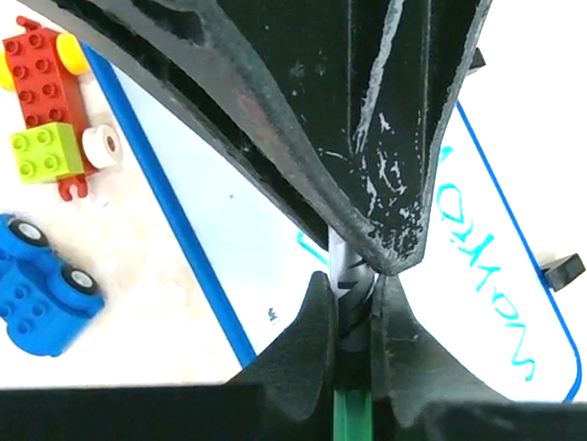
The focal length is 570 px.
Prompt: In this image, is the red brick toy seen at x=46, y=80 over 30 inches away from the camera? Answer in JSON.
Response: {"answer": false}

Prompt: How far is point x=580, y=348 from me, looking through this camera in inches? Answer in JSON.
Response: {"answer_in": 14.2}

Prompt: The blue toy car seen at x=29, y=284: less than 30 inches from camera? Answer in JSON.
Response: {"answer": true}

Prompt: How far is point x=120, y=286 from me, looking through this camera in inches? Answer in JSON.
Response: {"answer_in": 16.2}

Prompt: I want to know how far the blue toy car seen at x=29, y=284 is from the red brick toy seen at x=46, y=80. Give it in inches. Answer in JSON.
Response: {"answer_in": 5.2}

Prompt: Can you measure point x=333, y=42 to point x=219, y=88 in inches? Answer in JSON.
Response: {"answer_in": 0.9}

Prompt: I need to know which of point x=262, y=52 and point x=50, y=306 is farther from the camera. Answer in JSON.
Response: {"answer": "point x=50, y=306"}

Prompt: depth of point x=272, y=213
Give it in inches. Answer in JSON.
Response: {"answer_in": 9.2}

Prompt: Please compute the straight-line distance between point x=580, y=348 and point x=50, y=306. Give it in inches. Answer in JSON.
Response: {"answer_in": 13.8}

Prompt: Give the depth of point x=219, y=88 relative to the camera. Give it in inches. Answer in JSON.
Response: {"answer_in": 3.1}

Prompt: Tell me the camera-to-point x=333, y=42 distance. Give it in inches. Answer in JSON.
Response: {"answer_in": 3.6}

